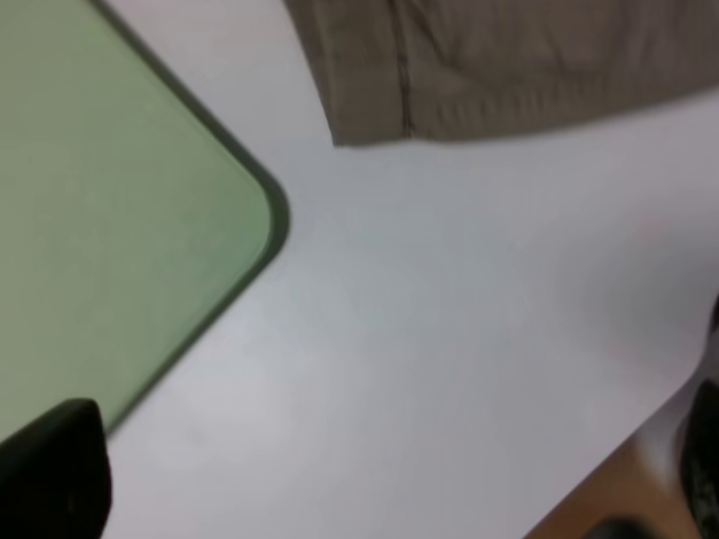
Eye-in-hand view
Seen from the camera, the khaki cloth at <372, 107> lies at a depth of 14.5 inches.
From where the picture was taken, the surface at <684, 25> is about 13.3 inches away.
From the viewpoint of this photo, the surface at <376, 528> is 15.3 inches away.
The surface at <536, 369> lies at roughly 14.5 inches from the camera.
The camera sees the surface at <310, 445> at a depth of 15.6 inches.
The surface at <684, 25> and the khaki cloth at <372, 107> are 6.1 inches apart.
